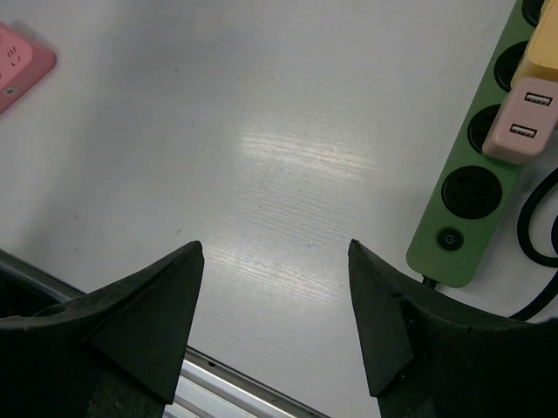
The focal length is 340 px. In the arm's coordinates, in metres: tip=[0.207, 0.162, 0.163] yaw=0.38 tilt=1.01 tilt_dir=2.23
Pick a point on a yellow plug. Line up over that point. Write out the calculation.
Yellow plug: at (539, 63)
Going straight down, the gripper lands at: (356, 242)
Gap right in the picture ≈ 0.117 m
Gap up in the picture ≈ 0.098 m
Picture right, in the arm's axes = (cos(yaw), sin(yaw)) = (cos(0.38), sin(0.38)) = (0.929, 0.371)
Picture up, in the arm's axes = (-sin(yaw), cos(yaw)) = (-0.371, 0.929)
Move = gap right × picture right + gap up × picture up = 0.117 × (0.929, 0.371) + 0.098 × (-0.371, 0.929) = (0.072, 0.134) m
Goal = tip + move = (0.207, 0.162) + (0.072, 0.134) = (0.279, 0.296) m
Length of the move = √(0.072² + 0.134²) = 0.152 m
Lined up before moving (within 0.02 m)? 0.152 ≥ 0.02, so no
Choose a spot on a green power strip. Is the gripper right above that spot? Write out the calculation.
Green power strip: at (475, 183)
Going straight down, the gripper lands at: (356, 242)
Gap right in the picture ≈ 0.088 m
Gap up in the picture ≈ 0.041 m
Picture right, in the arm's axes = (cos(yaw), sin(yaw)) = (cos(0.38), sin(0.38)) = (0.929, 0.371)
Picture up, in the arm's axes = (-sin(yaw), cos(yaw)) = (-0.371, 0.929)
Move = gap right × picture right + gap up × picture up = 0.088 × (0.929, 0.371) + 0.041 × (-0.371, 0.929) = (0.067, 0.071) m
Goal = tip + move = (0.207, 0.162) + (0.067, 0.071) = (0.274, 0.233) m
Length of the move = √(0.067² + 0.071²) = 0.098 m
Lined up (within 0.02 m)? 0.098 ≥ 0.02, so no
